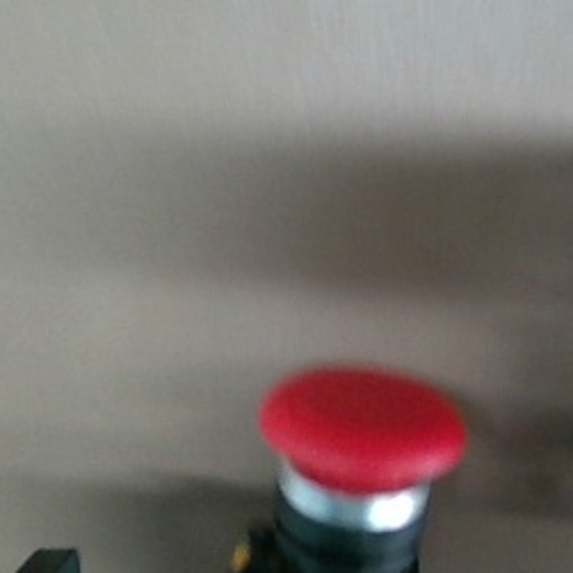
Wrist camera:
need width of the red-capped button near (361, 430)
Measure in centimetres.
3.8 cm
